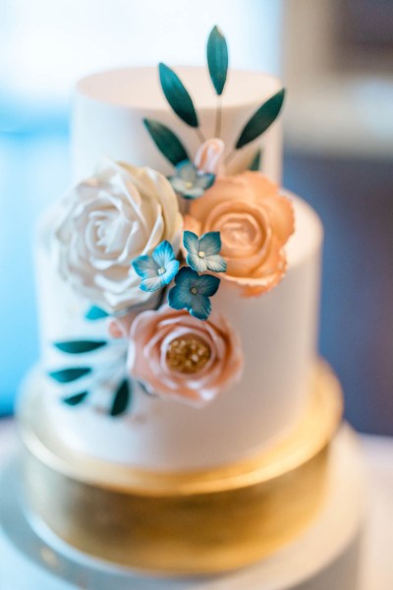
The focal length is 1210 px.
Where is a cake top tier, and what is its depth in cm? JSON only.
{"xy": [178, 116], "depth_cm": 82.0}
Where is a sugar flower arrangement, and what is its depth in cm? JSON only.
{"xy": [174, 251], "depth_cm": 78.7}
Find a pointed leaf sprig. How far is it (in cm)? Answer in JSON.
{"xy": [217, 59], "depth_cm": 79.0}
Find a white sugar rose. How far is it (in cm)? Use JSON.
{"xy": [115, 233], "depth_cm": 80.2}
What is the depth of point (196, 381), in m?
0.821
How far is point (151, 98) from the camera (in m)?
0.878
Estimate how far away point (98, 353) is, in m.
0.881
